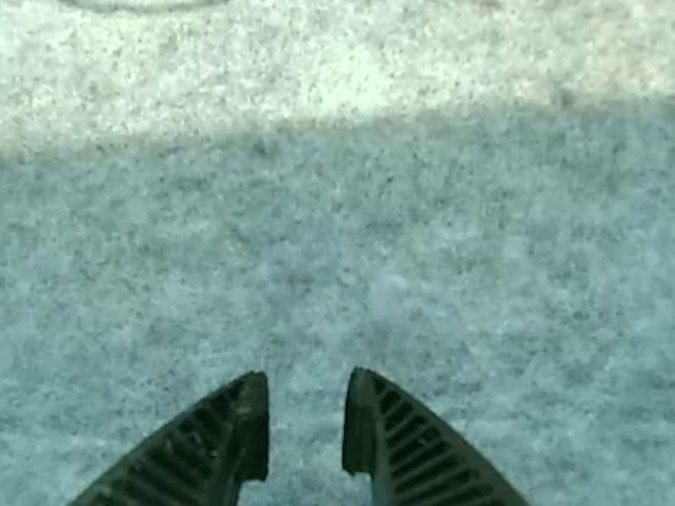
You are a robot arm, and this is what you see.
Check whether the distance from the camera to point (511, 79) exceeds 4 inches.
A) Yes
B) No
A) Yes
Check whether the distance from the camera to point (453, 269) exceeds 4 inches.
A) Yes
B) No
A) Yes
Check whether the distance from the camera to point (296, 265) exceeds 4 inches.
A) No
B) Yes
B) Yes
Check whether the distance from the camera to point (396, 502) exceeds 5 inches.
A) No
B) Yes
A) No
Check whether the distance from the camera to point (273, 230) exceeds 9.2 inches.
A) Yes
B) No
B) No
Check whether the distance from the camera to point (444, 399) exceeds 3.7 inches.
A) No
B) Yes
B) Yes
